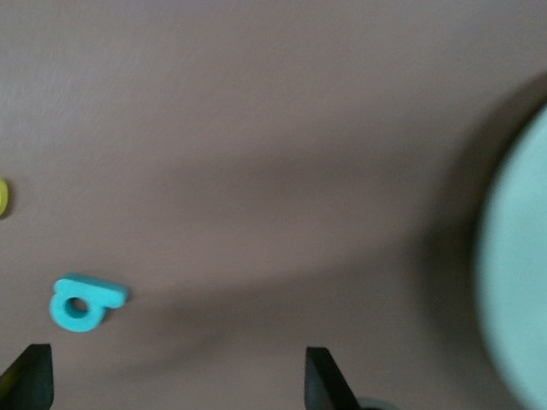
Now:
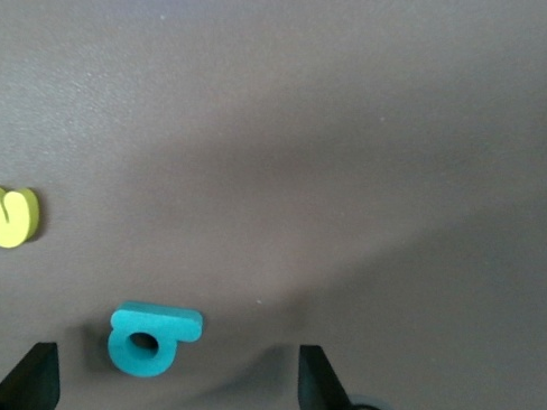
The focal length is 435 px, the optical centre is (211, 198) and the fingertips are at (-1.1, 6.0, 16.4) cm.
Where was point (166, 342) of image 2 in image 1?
[96, 307]
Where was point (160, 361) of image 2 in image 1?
[90, 321]
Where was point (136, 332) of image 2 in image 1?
[73, 297]
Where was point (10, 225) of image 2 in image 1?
out of view
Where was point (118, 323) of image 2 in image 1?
[59, 289]
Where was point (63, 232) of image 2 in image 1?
[26, 214]
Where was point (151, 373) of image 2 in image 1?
[82, 329]
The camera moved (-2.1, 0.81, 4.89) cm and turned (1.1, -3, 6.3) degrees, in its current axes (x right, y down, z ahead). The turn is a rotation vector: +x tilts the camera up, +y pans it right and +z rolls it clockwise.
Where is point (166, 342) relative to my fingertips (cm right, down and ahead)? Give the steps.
Match in image 1: (96, 307)
Lens distortion: small
Corrected for the turn = (96, 307) rotated by (-1.1, 3, -6.3) degrees = (132, 325)
Parallax in x = 132 - 166 = -34 px
Pixels from centre = 132 - 211 = -79 px
Depth = (focal length × move right - pixels from centre × move ahead) / parallax = (435 × (-2.1) - (-79) × 4.89) / (-34) = (-913.5 - (-386.31)) / (-34) = -527.19 / (-34) = 15.5 cm
Right of the camera = (x - centre x) × depth / focal length = (166 - 211) × 15.5 / 435 = -1.6 cm
Down from the camera = (y - centre y) × depth / focal length = (342 - 198) × 15.5 / 435 = 5.1 cm
From the fingertips = (right, down, depth) - fingertips = (-1.6, 5.1, 15.5) - (-1.1, 6.0, 16.4) = (-0.5, -0.9, -0.9) cm
Would closing now pinch that exact spot? yes
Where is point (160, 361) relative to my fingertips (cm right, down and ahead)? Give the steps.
Match in image 1: (90, 321)
Lens distortion: small
Corrected for the turn = (90, 321) rotated by (-1.1, 3, -6.3) degrees = (128, 340)
Parallax in x = 128 - 160 = -32 px
Pixels from centre = 128 - 211 = -83 px
Depth = (focal length × move right - pixels from centre × move ahead) / parallax = (435 × (-2.1) - (-83) × 4.89) / (-32) = (-913.5 - (-405.87)) / (-32) = -507.63 / (-32) = 15.9 cm
Right of the camera = (x - centre x) × depth / focal length = (160 - 211) × 15.9 / 435 = -1.9 cm
Down from the camera = (y - centre y) × depth / focal length = (361 - 198) × 15.9 / 435 = 6.0 cm
From the fingertips = (right, down, depth) - fingertips = (-1.9, 6.0, 15.9) - (-1.1, 6.0, 16.4) = (-0.8, 0.0, -0.5) cm
Would closing now pinch that exact spot? yes
